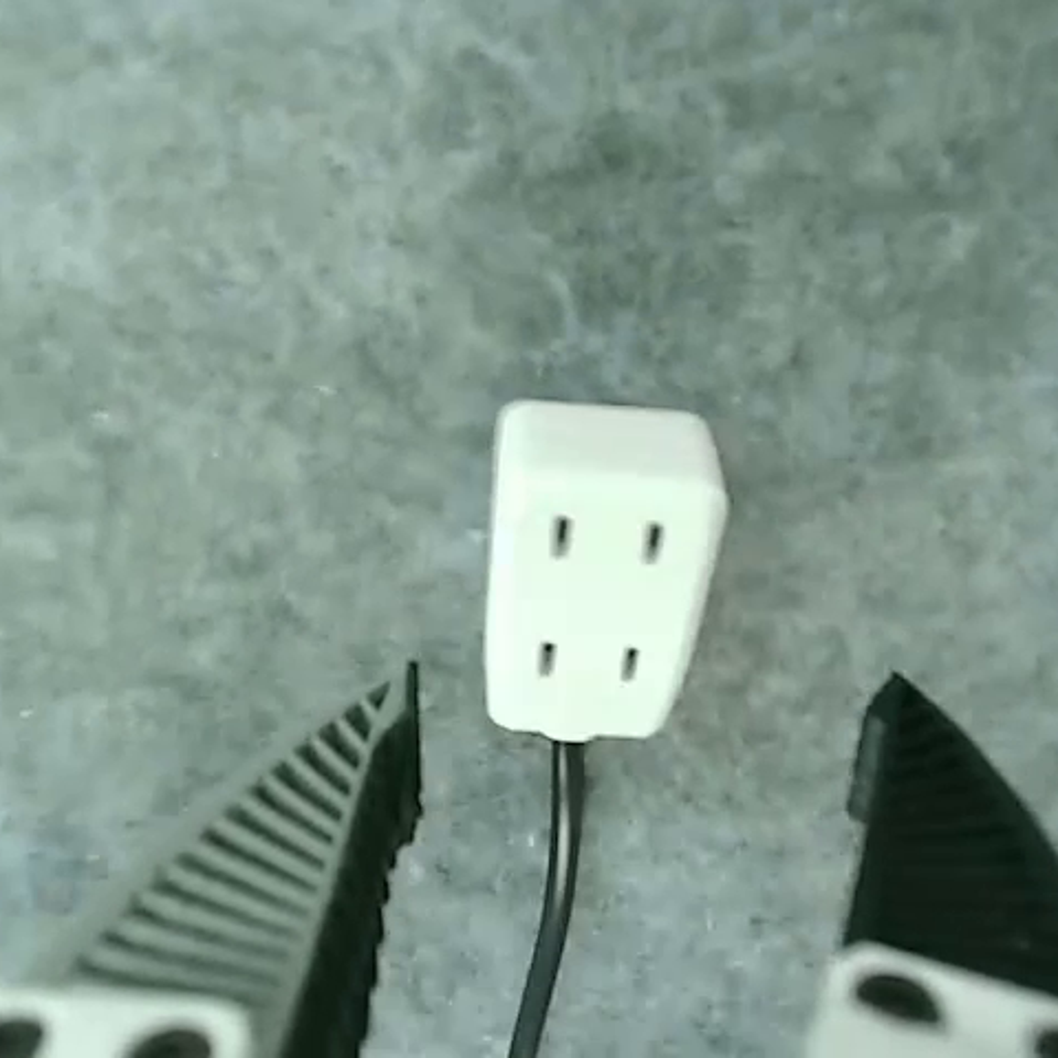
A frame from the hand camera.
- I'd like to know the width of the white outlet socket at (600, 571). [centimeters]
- Roughly 3.0 centimetres.
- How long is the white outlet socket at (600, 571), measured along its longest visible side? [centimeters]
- It's 4.9 centimetres long.
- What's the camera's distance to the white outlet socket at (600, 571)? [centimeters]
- Maybe 13.4 centimetres.
